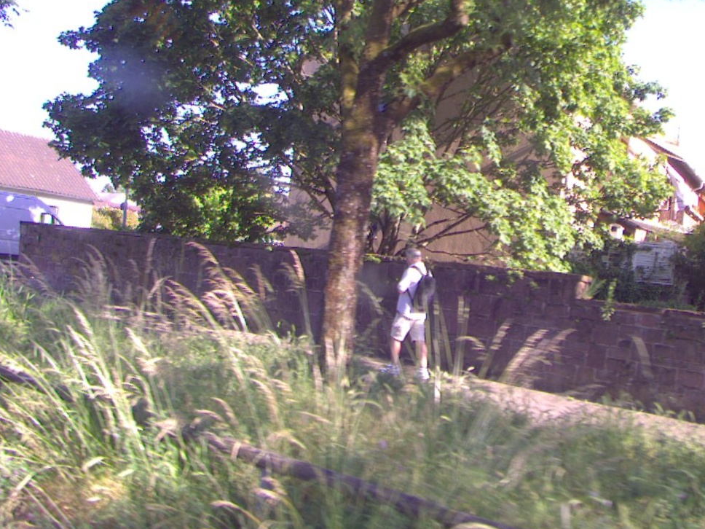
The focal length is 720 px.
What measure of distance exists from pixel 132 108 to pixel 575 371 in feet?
28.5

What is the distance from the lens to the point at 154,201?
676 inches

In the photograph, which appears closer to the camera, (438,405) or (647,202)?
(438,405)

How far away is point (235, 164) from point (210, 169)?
905mm

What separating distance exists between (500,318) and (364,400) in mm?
4441

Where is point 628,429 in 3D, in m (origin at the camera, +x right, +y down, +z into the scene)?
(2.12, 1.23, 5.27)

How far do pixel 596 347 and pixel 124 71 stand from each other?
9.07 metres

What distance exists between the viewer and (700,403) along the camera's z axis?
26.7 ft

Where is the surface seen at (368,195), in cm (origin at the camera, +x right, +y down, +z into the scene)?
(16, -58, 636)

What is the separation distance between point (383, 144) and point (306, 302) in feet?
19.6

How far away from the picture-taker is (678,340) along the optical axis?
27.4 feet

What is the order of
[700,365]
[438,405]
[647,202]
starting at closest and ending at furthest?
[438,405] < [700,365] < [647,202]

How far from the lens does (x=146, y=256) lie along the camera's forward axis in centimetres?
1502

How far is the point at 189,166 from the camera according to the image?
1627cm

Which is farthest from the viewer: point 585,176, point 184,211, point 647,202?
point 184,211

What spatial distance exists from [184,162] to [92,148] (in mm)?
2620

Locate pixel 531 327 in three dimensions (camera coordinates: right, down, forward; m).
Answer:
(2.46, 0.83, 9.62)

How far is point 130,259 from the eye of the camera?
15355mm

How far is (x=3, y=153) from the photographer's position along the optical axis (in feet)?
126

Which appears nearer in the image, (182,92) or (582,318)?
(582,318)

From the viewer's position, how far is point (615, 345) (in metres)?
8.88

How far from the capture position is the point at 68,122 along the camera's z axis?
1369 cm

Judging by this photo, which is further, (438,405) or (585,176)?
(585,176)
